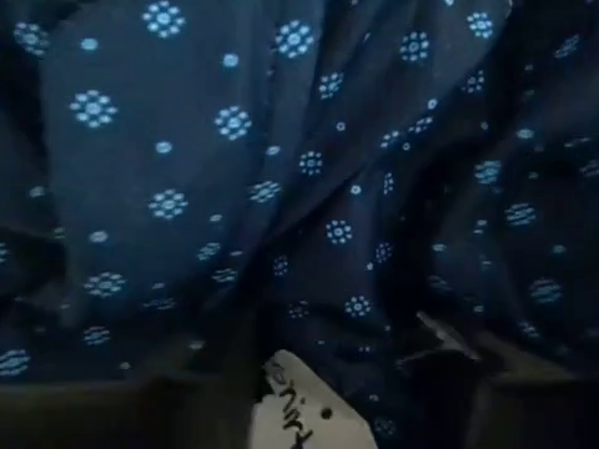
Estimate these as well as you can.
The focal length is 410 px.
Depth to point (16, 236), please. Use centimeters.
7.7 cm

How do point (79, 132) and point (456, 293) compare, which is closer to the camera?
point (79, 132)

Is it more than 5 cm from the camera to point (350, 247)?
yes

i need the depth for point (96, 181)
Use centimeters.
6.5 cm

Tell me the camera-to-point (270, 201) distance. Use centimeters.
7.6 cm

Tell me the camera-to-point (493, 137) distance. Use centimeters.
8.1 cm

